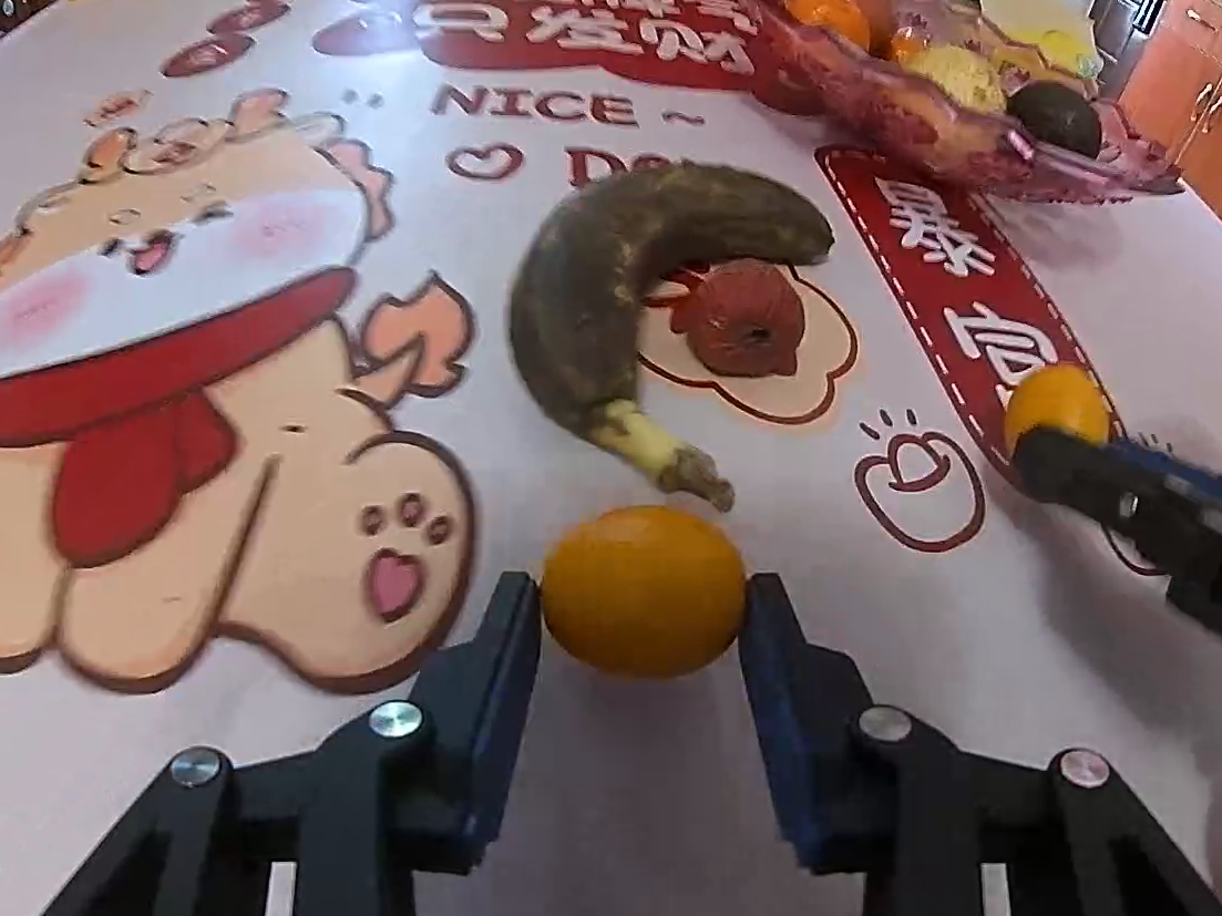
1. If a function returns true when its first argument is farther from the camera, does `check(the small orange fruit at x=642, y=589, the brown banana)` return true?
no
2. If detections are sorted by top-left-origin y in ascending order, which comes first, the small orange fruit at x=642, y=589 or the brown banana?
the brown banana
